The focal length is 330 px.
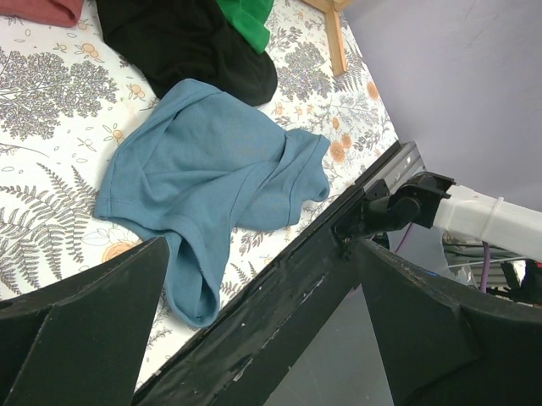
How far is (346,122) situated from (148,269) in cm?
57.1

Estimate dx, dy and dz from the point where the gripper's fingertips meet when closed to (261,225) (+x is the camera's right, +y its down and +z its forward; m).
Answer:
(-0.003, 0.007, 0.287)

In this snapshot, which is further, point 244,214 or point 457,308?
point 244,214

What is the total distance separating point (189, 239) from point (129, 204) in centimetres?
6.9

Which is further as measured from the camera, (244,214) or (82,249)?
(244,214)

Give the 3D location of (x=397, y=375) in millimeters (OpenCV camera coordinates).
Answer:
(42, 54, 105)

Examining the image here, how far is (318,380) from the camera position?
0.476m

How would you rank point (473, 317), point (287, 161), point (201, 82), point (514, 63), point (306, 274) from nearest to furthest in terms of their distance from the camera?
point (473, 317) < point (201, 82) < point (287, 161) < point (306, 274) < point (514, 63)

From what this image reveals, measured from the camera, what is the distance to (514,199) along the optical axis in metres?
0.705

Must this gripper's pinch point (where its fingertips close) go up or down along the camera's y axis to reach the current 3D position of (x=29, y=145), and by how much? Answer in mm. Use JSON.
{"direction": "up", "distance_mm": 73}

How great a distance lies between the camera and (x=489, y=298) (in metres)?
0.082

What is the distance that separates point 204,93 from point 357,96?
400mm

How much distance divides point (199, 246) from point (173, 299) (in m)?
0.059

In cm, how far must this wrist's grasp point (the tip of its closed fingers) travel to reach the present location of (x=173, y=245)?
20.5

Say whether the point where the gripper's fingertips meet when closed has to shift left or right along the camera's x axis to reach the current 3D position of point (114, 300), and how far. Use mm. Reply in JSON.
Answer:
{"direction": "left", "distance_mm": 43}

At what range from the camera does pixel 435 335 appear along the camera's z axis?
81 millimetres

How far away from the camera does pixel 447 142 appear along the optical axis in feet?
2.401

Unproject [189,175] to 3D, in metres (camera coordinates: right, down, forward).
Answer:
(-0.085, -0.034, 0.375)

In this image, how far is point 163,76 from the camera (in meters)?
0.379

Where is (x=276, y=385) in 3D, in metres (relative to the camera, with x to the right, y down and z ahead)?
(0.016, 0.233, 0.428)

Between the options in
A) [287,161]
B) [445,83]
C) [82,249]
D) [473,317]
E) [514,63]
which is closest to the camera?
[473,317]

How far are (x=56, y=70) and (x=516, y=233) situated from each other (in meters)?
0.572

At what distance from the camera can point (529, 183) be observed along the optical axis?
26.40 inches

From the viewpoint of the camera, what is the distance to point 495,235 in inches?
17.62

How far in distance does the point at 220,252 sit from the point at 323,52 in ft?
1.456

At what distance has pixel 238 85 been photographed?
1.400 ft

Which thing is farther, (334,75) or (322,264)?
(334,75)
